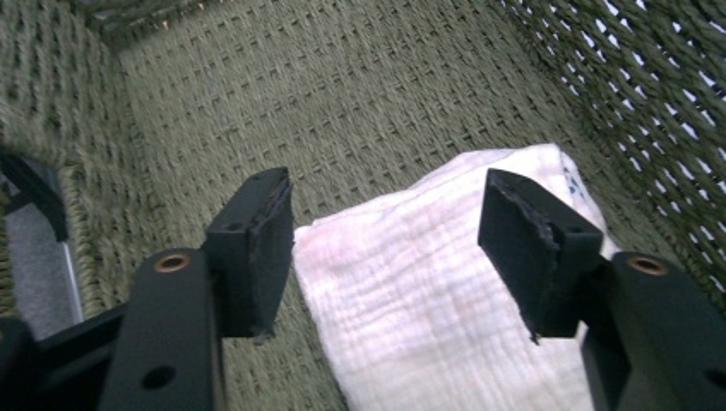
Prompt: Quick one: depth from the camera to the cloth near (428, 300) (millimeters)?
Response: approx. 174 millimeters

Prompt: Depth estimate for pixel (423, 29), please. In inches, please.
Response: approx. 9.4 inches

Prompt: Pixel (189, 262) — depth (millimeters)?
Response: approx. 73 millimeters

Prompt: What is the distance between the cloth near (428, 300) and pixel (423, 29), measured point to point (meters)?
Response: approx. 0.171 meters

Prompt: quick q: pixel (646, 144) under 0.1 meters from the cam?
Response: no

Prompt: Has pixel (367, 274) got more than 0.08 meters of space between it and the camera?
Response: yes

